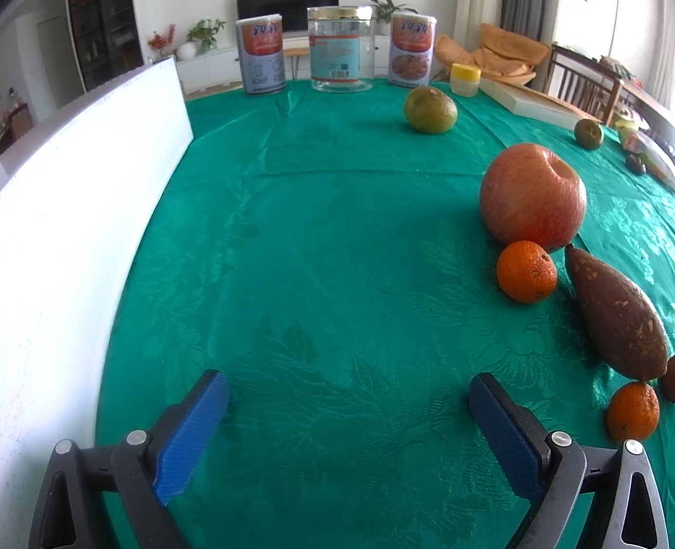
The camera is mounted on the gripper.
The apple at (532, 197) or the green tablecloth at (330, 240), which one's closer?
apple
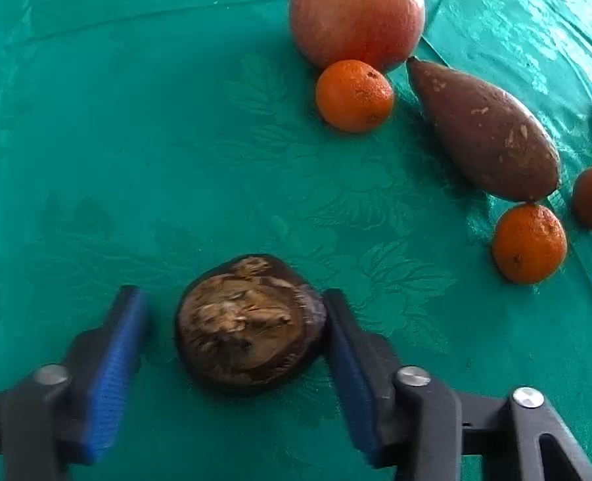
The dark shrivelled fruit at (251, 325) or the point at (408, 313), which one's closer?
dark shrivelled fruit at (251, 325)
